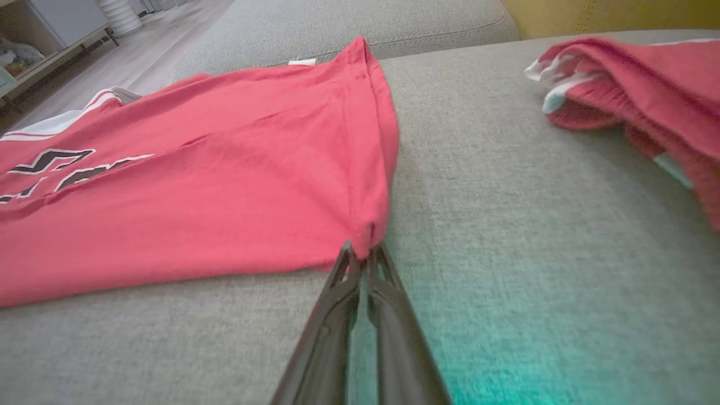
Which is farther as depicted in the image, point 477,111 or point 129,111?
point 129,111

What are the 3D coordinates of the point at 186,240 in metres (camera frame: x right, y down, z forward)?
(-0.076, 0.007, 0.120)

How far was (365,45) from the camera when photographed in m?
0.230

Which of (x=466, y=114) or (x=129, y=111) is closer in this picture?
(x=466, y=114)

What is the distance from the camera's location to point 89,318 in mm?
110

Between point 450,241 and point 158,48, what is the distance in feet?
8.332

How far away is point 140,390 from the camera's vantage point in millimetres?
91

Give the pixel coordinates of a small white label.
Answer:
(302,62)

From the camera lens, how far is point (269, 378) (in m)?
0.087

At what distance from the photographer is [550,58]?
5.29 inches

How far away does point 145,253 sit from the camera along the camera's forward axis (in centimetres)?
11.8

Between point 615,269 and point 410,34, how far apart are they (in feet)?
1.249

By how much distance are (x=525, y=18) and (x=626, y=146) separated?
384 millimetres

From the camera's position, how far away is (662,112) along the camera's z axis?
0.084 metres

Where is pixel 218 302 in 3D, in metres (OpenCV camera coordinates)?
(-0.054, 0.030, 0.105)

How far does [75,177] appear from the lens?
17.2 centimetres

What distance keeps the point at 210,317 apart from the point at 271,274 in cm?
2.6
